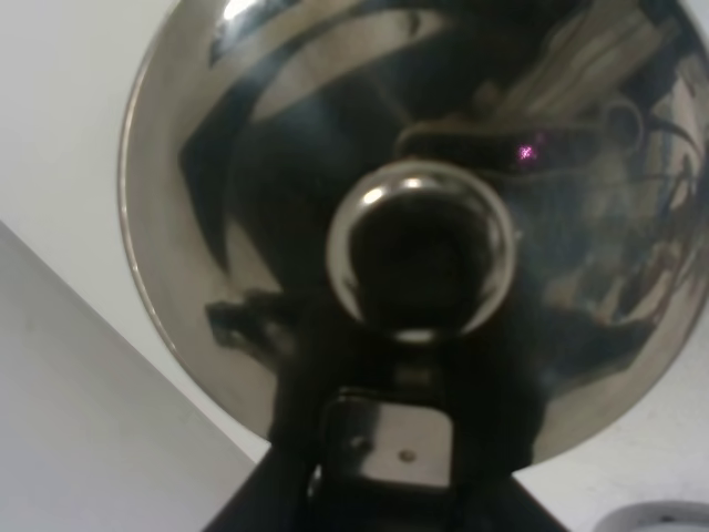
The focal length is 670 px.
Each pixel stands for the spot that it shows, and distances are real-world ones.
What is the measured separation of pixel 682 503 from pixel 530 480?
0.195 feet

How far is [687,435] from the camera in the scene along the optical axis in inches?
9.29

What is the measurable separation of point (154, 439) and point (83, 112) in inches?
8.70

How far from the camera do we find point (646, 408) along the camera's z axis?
0.787 ft

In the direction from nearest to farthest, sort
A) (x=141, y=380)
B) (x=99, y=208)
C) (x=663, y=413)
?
(x=663, y=413) → (x=99, y=208) → (x=141, y=380)

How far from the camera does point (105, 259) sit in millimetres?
349

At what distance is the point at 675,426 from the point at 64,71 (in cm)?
26.3

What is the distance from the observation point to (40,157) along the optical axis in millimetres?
314

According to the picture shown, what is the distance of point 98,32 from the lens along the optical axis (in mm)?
246

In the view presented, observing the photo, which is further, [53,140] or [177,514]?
[177,514]

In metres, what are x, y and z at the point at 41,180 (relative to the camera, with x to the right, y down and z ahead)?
(-0.150, -0.040, 0.326)

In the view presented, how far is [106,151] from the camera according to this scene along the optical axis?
11.37 inches

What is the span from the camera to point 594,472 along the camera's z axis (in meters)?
0.27

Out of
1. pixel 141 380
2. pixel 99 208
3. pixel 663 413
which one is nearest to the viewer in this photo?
pixel 663 413

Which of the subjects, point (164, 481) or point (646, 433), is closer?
point (646, 433)

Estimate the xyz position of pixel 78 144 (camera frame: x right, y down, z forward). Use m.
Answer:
(-0.119, -0.051, 0.295)

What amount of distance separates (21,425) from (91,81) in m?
0.22

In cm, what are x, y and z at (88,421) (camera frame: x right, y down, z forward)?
(-15.7, 9.4, 40.2)

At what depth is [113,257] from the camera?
344mm

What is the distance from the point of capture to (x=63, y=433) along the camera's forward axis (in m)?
0.39

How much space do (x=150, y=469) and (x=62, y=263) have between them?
0.14 m

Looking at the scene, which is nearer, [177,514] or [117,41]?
[117,41]

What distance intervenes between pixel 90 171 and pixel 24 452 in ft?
0.58
